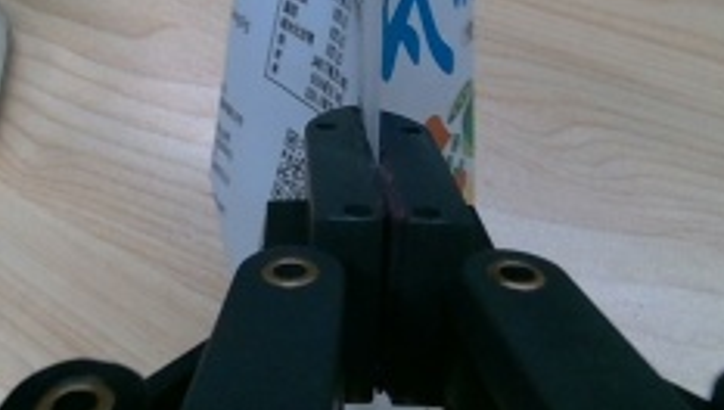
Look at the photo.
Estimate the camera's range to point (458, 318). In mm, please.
76 millimetres

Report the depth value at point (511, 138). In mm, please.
233 millimetres

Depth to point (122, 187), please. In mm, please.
221 millimetres

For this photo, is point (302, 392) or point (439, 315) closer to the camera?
point (302, 392)

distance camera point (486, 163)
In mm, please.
229 millimetres

